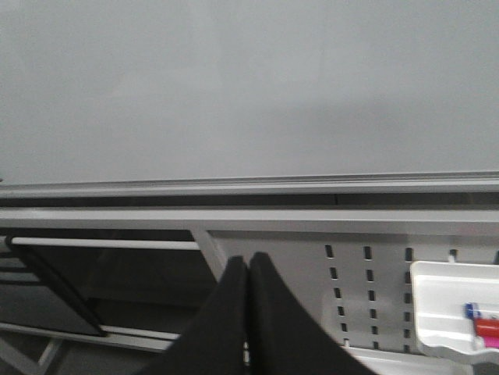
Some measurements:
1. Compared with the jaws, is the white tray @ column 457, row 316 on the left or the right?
right
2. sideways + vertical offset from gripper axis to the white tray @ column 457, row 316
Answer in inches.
right: 7.6 in, then down: 6.9 in
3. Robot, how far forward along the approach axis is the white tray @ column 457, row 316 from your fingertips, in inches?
about 7.5 in
